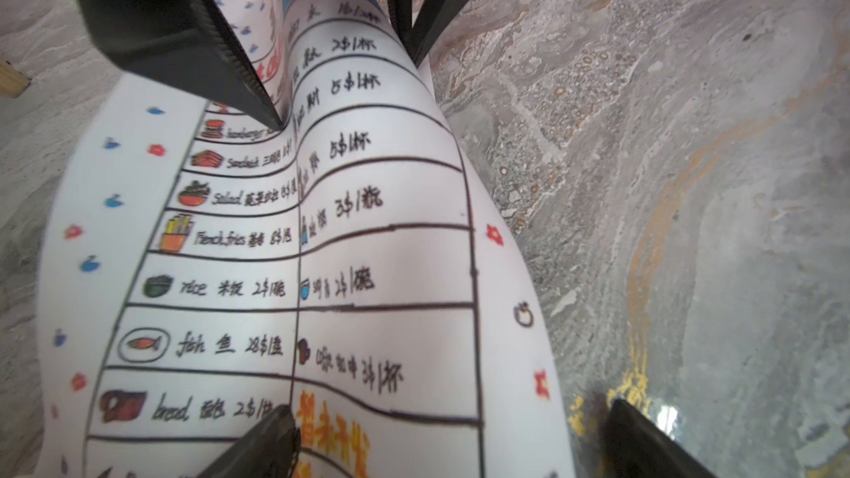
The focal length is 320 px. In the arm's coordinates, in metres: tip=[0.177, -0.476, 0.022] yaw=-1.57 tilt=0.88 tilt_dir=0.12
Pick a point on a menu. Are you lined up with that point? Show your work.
Menu: pixel (299, 266)
Spot straight below the gripper: (457, 413)
Gap right in the picture ~ -0.055 m
Gap up in the picture ~ 0.046 m
Picture right, in the arm's axes = (cos(yaw), sin(yaw)) = (cos(-1.57), sin(-1.57)) = (0.001, -1.000)
Picture up, in the arm's axes = (-sin(yaw), cos(yaw)) = (1.000, 0.001)
Move = gap right * picture right + gap up * picture up = -0.055 * (0.001, -1.000) + 0.046 * (1.000, 0.001) = (0.046, 0.055) m
New position = tip + move = (0.177, -0.476) + (0.046, 0.055) = (0.223, -0.421) m
Distance to move = sqrt(0.046**2 + 0.055**2) = 0.072 m
Lined up (within 0.02 m)? 0.072 >= 0.02, so no
